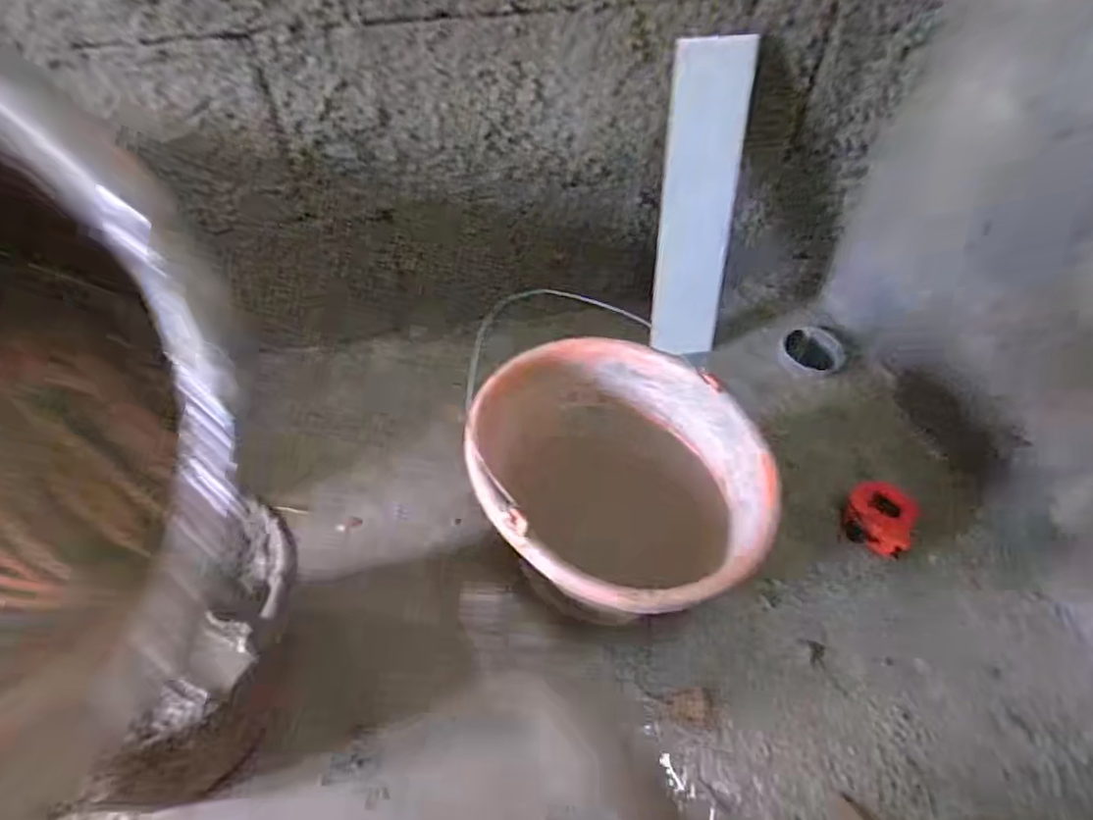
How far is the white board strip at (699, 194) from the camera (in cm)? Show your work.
Edge pixels: (721, 35), (675, 355)
Physical span ~ 40.6 cm
Span in the image = sqrt((721 - 675)**2 + (355 - 35)**2) = 323 px
Focal length ~ 640 px
Distance = focal length * physical span / span in the image = 640 * 40.6 / 323 = 80.4 cm
